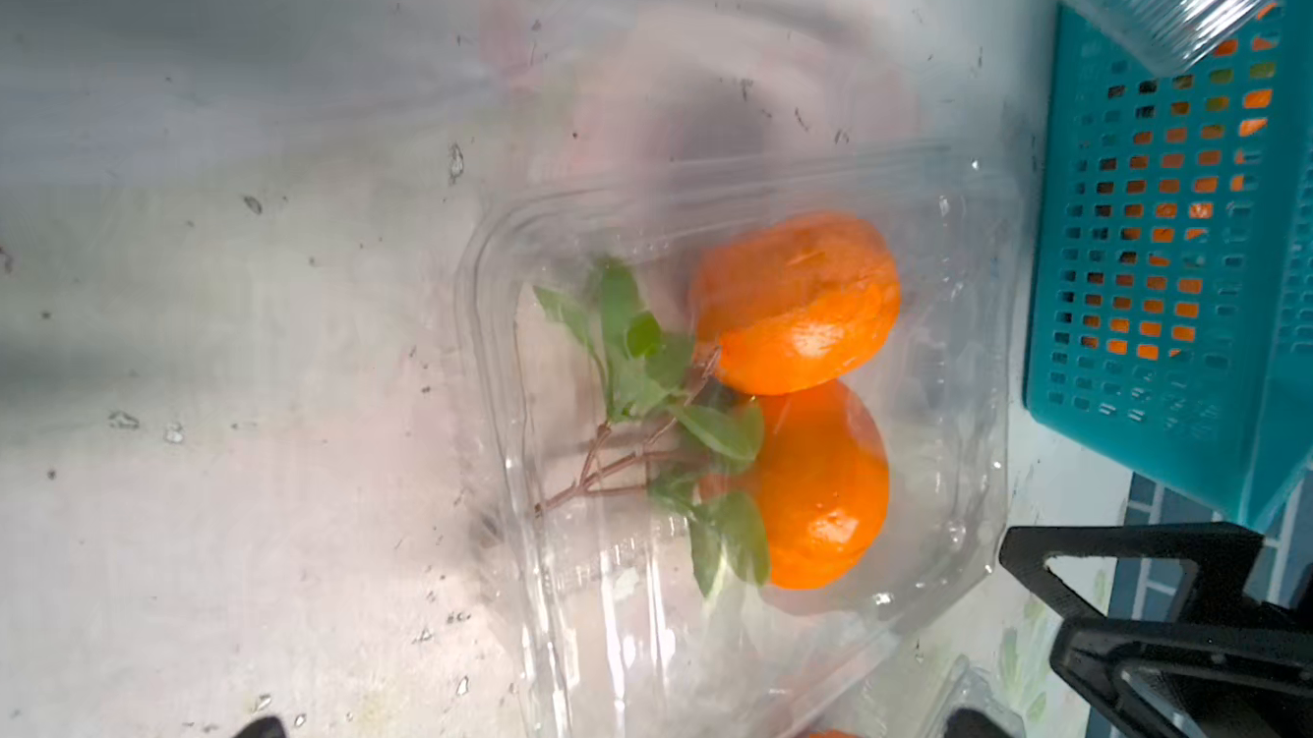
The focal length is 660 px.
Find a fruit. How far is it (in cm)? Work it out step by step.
Pixel: (797, 291)
Opposite edges: (768, 228), (822, 383)
Apparent span = sqrt((822 - 768)^2 + (383 - 228)^2) = 164 px
Physical span: about 5.3 cm
Distance from the camera = focal length * physical span / apparent span = 660 * 5.3 / 164 = 21.3 cm
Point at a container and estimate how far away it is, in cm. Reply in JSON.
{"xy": [672, 680], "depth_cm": 24.0}
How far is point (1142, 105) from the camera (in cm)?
31.4
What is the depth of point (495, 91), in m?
0.167
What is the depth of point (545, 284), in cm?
18.4
